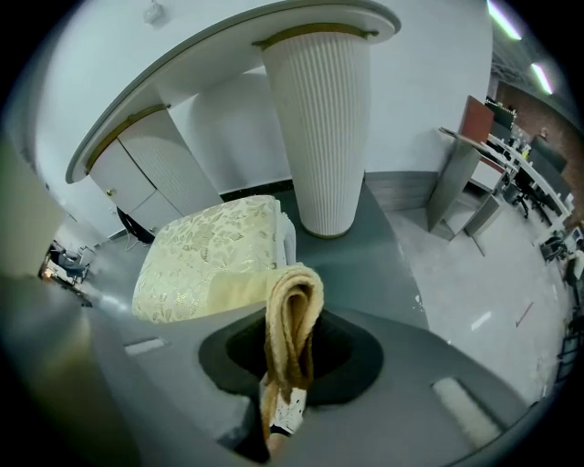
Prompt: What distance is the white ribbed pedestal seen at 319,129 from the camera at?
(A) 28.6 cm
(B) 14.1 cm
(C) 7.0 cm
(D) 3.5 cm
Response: A

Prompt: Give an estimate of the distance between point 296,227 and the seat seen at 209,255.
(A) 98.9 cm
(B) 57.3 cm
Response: B

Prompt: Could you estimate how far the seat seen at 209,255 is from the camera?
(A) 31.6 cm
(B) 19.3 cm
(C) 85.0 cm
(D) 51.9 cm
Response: B

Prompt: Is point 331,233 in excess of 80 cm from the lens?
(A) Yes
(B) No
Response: B

